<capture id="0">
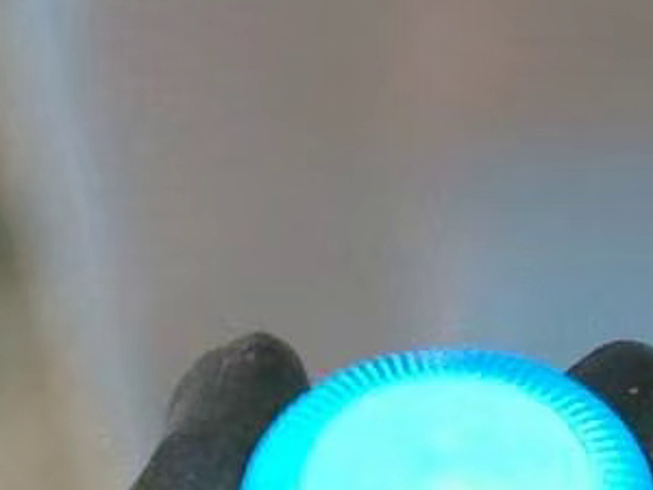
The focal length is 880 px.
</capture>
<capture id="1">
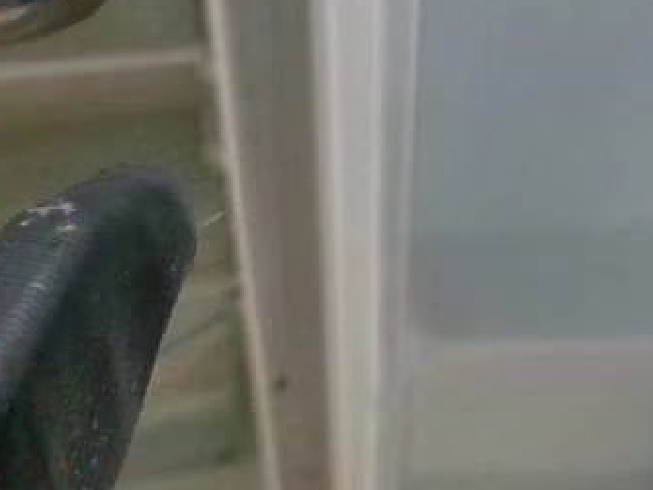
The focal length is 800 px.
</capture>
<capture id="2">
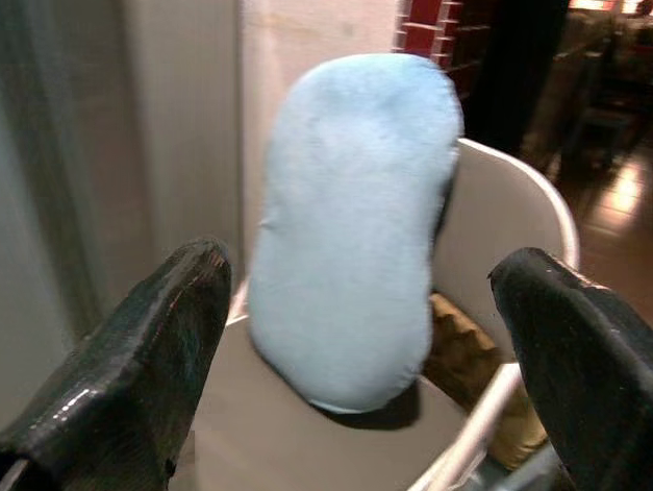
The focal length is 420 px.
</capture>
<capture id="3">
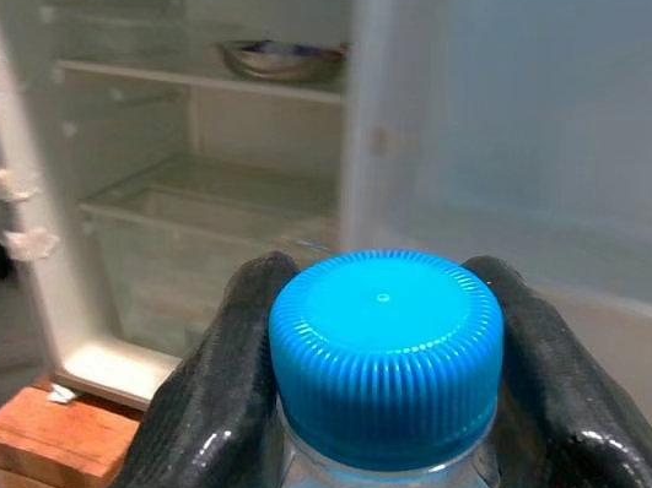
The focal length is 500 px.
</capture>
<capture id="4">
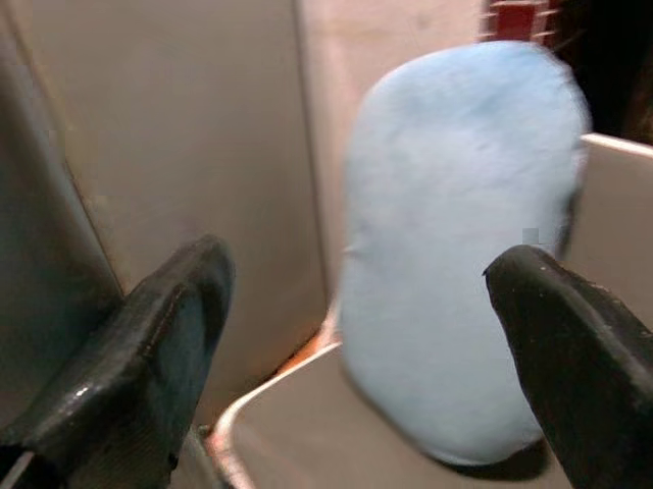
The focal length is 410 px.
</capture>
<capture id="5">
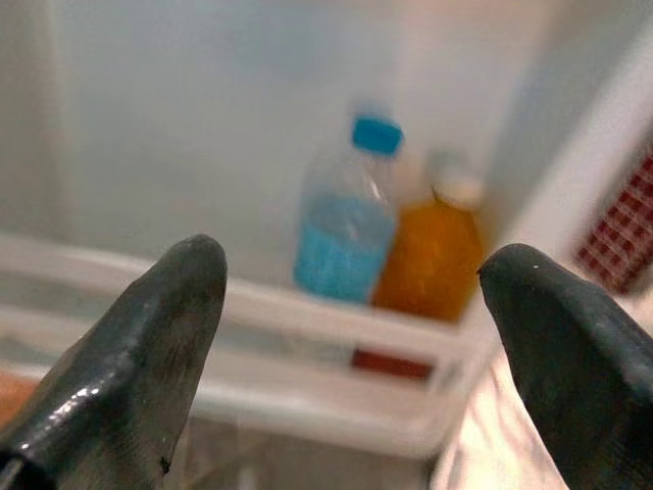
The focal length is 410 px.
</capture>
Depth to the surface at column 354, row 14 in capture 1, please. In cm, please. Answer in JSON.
{"estimate_cm": 24.3}
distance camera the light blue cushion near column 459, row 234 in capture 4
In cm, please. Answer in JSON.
{"estimate_cm": 39.0}
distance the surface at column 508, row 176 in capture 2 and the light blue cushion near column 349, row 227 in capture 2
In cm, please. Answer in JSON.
{"estimate_cm": 18.6}
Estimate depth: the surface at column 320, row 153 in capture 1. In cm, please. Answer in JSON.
{"estimate_cm": 34.1}
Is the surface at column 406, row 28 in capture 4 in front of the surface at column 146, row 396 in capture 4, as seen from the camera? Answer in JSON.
{"estimate": false}
